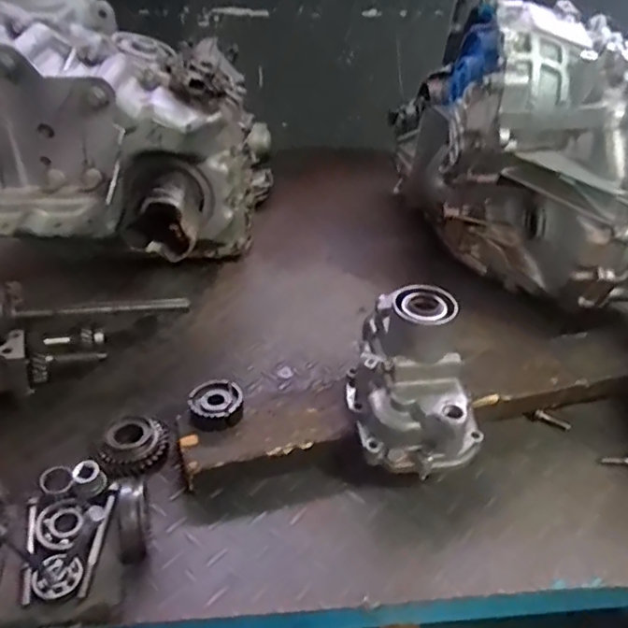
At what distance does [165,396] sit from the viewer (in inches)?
30.29

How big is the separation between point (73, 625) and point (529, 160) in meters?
0.704

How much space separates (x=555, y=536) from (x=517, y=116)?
18.82 inches

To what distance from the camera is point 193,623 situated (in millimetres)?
518

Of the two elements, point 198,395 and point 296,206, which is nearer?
point 198,395

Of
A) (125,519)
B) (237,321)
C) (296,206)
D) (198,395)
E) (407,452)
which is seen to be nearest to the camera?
(125,519)

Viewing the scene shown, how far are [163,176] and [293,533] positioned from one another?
0.507m

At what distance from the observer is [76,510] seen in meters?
0.562

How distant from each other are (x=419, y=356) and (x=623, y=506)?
0.908 feet

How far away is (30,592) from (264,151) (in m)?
0.939

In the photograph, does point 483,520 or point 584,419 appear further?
point 584,419

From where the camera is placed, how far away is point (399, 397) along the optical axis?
0.594 metres

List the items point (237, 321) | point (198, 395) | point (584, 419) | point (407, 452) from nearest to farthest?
point (407, 452), point (198, 395), point (584, 419), point (237, 321)

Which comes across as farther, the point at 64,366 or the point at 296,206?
the point at 296,206

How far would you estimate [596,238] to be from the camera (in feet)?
2.464

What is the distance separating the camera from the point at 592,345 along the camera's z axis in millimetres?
788

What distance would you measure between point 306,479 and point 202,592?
160 mm

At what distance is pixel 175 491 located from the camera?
627 millimetres

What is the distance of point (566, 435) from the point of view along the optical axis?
0.708m

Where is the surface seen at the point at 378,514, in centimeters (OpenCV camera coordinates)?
(6.6, 20.5, 60.4)

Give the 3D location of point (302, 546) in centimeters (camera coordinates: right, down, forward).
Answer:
(-1.1, 22.6, 57.6)

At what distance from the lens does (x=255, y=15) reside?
2.571 metres

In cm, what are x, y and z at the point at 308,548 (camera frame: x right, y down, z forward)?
(-0.5, 22.7, 57.4)
